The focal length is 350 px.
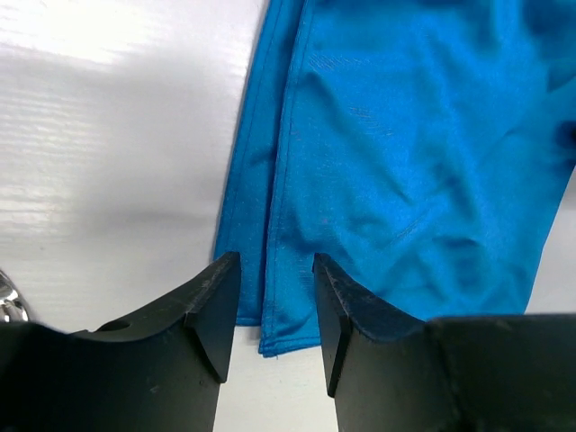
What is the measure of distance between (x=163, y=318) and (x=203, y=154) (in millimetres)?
103

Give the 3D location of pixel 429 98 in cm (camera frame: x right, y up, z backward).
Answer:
(7.8, 6.9, -19.7)

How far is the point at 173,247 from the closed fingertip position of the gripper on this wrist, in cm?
6.0

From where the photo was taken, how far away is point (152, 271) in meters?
0.177

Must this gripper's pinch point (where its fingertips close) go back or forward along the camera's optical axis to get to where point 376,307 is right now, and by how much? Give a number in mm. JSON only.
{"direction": "back", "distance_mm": 62}

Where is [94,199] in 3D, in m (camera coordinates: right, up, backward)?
(-0.087, 0.010, -0.156)

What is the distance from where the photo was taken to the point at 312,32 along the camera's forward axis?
163 mm

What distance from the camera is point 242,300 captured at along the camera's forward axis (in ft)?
0.654

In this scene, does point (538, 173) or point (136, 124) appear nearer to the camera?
point (136, 124)

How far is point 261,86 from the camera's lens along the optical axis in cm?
16.5

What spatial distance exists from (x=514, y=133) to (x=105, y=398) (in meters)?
0.269

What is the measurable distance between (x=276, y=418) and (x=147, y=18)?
0.819 feet

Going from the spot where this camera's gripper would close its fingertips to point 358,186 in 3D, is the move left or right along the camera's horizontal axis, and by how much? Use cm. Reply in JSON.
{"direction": "right", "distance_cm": 4.5}

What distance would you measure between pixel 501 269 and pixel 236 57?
24.8 cm

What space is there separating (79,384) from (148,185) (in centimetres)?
13.0

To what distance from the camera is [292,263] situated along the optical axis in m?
0.203

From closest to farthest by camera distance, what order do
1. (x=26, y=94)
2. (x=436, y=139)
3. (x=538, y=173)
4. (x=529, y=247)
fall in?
(x=26, y=94), (x=436, y=139), (x=538, y=173), (x=529, y=247)

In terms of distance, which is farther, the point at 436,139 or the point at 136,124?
the point at 436,139

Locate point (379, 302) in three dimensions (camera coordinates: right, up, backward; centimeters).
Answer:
(2.3, -2.1, -9.1)

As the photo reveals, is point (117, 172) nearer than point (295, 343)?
Yes

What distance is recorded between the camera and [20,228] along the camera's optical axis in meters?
0.148

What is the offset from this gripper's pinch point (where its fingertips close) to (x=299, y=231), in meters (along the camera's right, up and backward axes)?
(0.011, 0.010, -0.049)

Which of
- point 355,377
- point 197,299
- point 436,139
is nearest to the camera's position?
point 355,377

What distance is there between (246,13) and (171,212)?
3.81 inches

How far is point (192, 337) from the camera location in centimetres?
8.1

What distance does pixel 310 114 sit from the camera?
0.584 ft

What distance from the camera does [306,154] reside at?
0.185 m
